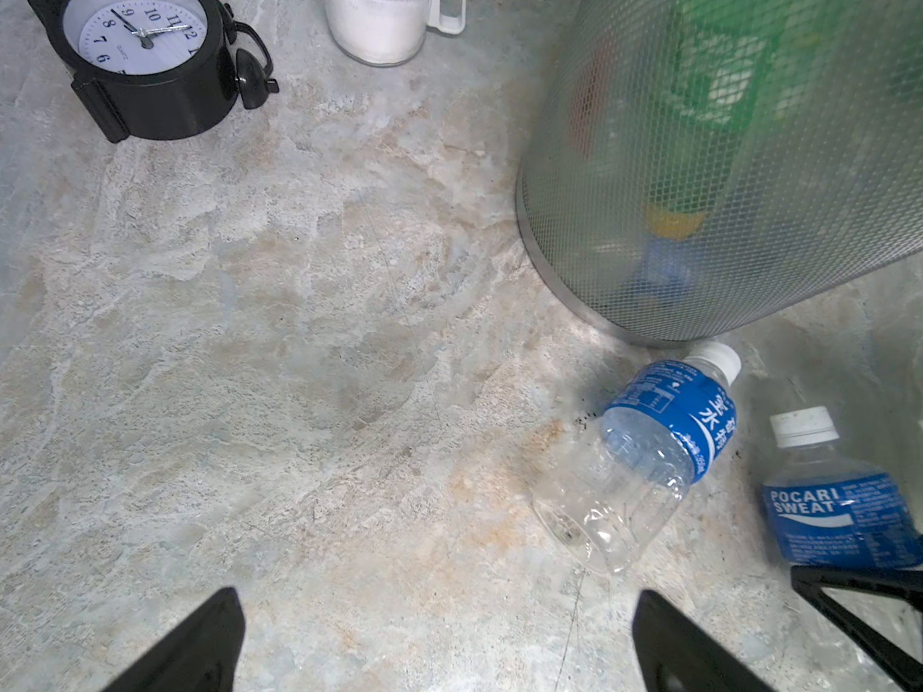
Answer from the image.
**Estimate the distance between the fingertips and the white jar.
a: 0.247 meters
b: 0.565 meters
c: 0.374 meters
d: 0.853 meters**
c

**For the next grasp on the black alarm clock, shift left or shift right?
a: left
b: right**
a

**The black alarm clock: how far in front of the fingers, along the direction the hand points?
a: 0.254 meters
b: 0.117 meters**
a

**Find the gripper-frame vertical offset from the pointing axis to the black alarm clock.
a: down 0.129 meters
b: up 0.129 meters**
b

